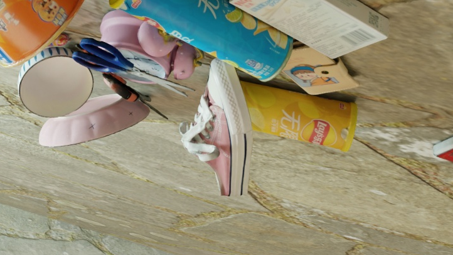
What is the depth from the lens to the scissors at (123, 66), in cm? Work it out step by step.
Opposite edges: (75, 50), (193, 89)
True size across the view ~ 16.2 cm
Size in pixels = sqrt((193 - 75)**2 + (89 - 50)**2) = 124 px
Focal length ~ 580 px
Distance = focal length * true size / size in pixels = 580 * 16.2 / 124 = 75.8 cm
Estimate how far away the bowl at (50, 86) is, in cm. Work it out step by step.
Opposite edges: (17, 82), (93, 82)
True size across the view ~ 11.9 cm
Size in pixels = 93 - 17 = 76 px
Distance = focal length * true size / size in pixels = 580 * 11.9 / 76 = 90.8 cm
